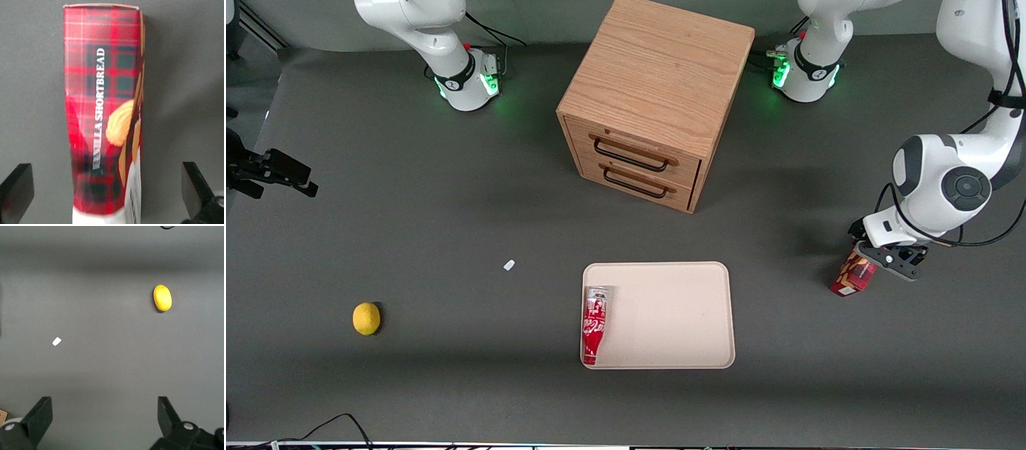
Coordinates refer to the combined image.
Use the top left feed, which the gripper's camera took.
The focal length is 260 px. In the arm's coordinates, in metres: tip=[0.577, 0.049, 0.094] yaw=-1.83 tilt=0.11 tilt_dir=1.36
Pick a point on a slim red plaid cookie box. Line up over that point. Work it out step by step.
Slim red plaid cookie box: pixel (103, 125)
Going straight down, the gripper lands at: (105, 164)
Error right in the picture ≈ 0.004 m
Error up in the picture ≈ 0.033 m
Picture right, in the arm's axes = (cos(yaw), sin(yaw)) = (cos(-1.83), sin(-1.83)) = (-0.256, -0.967)
Picture up, in the arm's axes = (-sin(yaw), cos(yaw)) = (0.967, -0.256)
Move = error right × picture right + error up × picture up = 0.004 × (-0.256, -0.967) + 0.033 × (0.967, -0.256) = (0.031, -0.012) m
Target = tip + move = (0.577, 0.049) + (0.031, -0.012) = (0.608, 0.037) m
Distance to move = √(0.031² + (-0.012)²) = 0.033 m
Already lined up (within 0.02 m)? 0.033 ≥ 0.02, so no
